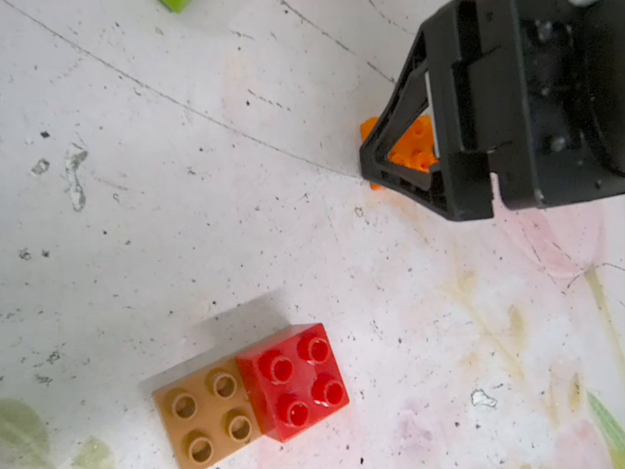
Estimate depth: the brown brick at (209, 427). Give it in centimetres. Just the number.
17.6

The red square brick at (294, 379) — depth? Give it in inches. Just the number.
6.9

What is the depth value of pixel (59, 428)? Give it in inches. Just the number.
6.4

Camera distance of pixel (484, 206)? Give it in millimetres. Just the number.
175

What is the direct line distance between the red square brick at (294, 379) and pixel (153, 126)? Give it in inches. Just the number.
4.3

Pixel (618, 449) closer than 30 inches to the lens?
Yes.

